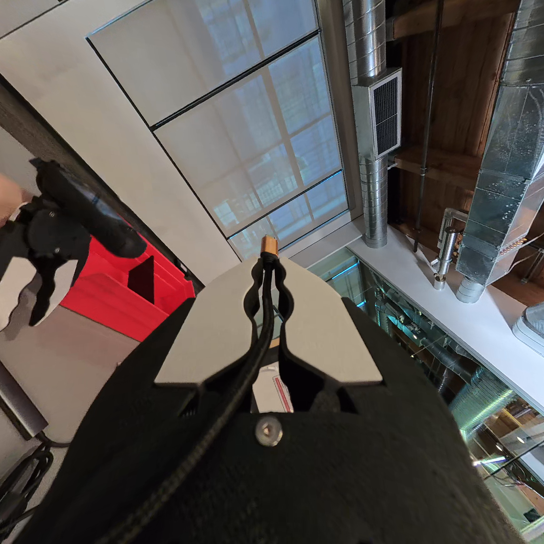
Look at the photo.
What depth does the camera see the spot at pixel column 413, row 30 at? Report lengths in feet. about 6.3 ft
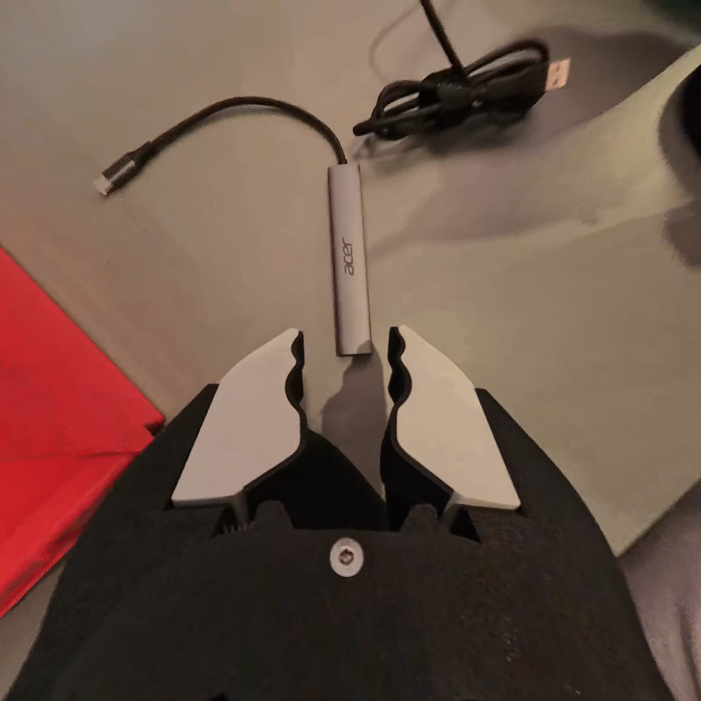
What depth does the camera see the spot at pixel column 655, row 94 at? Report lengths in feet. about 0.7 ft
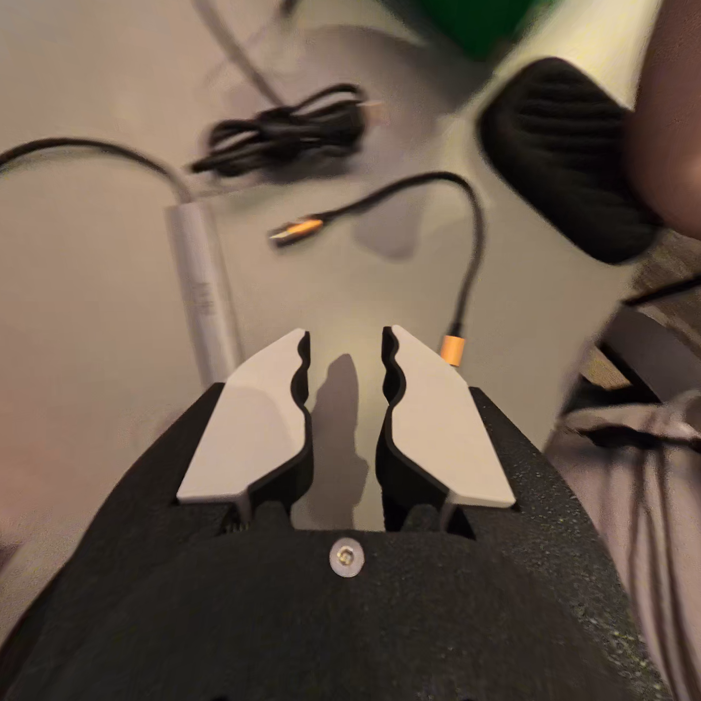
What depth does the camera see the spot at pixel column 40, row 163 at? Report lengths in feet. about 0.6 ft
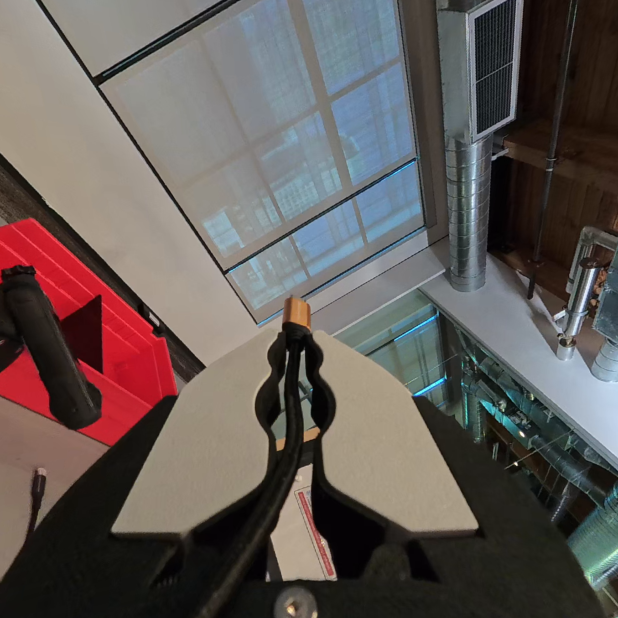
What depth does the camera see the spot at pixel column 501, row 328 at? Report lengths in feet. about 10.6 ft
